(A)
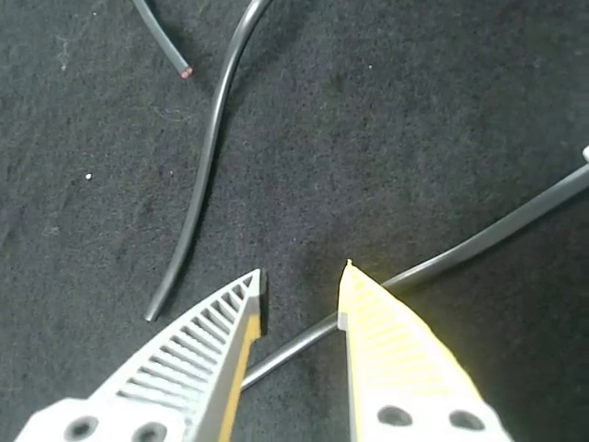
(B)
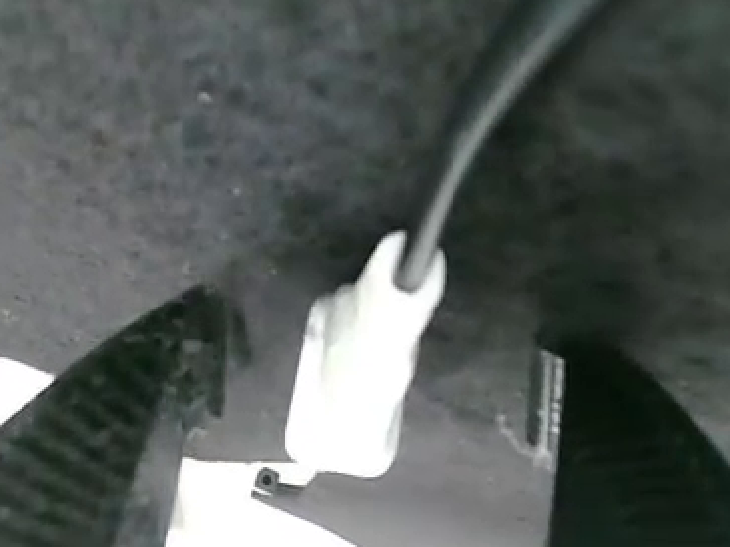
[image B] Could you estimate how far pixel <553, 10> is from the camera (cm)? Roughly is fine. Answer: 6 centimeters
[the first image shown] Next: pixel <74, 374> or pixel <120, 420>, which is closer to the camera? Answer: pixel <120, 420>
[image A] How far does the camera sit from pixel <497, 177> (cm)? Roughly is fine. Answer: 12 centimeters
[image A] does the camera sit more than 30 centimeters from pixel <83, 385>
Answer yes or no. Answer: no
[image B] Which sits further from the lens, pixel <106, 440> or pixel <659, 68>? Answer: pixel <106, 440>
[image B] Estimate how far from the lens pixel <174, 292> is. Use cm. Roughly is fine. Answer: 14 centimeters
